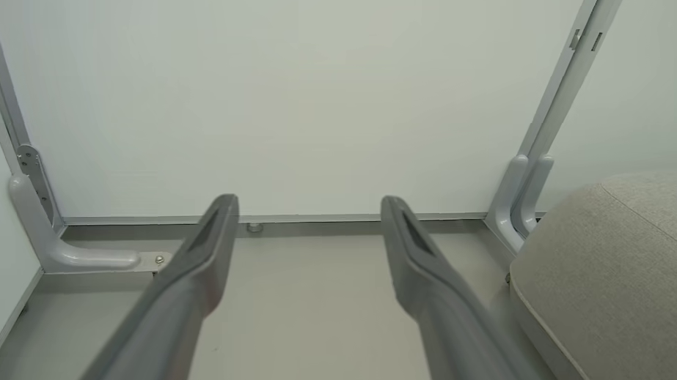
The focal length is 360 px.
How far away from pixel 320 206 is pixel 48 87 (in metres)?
0.534

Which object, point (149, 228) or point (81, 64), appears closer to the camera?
point (81, 64)

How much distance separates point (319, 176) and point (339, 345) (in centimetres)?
31.8

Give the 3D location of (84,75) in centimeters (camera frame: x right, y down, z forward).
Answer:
(-40.0, -18.3, 51.5)

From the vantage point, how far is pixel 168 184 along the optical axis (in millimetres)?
654

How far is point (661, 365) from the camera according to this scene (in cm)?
41.7

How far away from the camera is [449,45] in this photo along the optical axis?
64.2cm

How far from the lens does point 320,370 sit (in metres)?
0.570

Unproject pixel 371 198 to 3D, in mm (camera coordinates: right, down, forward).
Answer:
(71, 17, 785)

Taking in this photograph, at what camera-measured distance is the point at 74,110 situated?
539mm

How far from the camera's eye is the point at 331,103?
0.646 m

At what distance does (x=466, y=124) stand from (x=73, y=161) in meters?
0.747

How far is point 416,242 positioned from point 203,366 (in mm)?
569

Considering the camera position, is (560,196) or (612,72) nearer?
(612,72)

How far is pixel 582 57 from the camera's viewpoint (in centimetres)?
72.0

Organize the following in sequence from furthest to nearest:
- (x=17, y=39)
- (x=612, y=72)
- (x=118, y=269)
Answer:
1. (x=612, y=72)
2. (x=118, y=269)
3. (x=17, y=39)

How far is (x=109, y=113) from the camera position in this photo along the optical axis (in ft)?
1.826

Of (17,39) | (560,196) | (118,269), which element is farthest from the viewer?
(560,196)

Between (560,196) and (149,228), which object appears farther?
(560,196)

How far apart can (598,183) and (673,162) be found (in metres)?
0.575

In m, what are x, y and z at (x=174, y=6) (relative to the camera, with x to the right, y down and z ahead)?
(-0.242, -0.274, 0.499)

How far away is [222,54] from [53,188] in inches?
16.10

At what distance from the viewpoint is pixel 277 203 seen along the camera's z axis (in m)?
0.739
